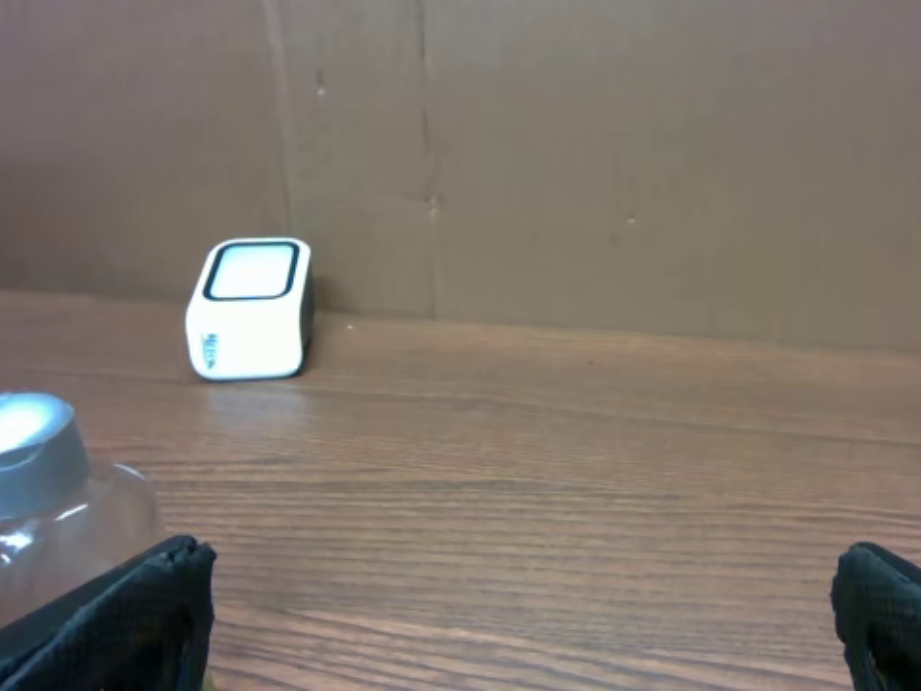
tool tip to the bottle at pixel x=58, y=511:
16 centimetres.
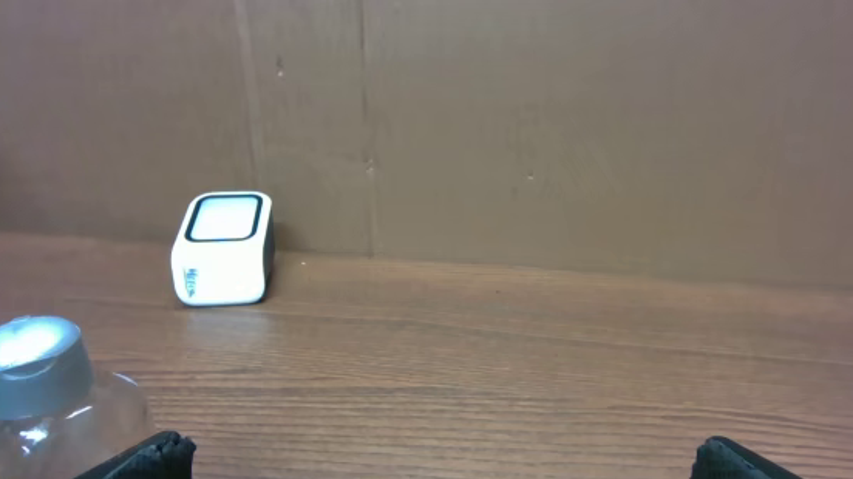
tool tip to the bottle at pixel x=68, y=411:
16 centimetres.
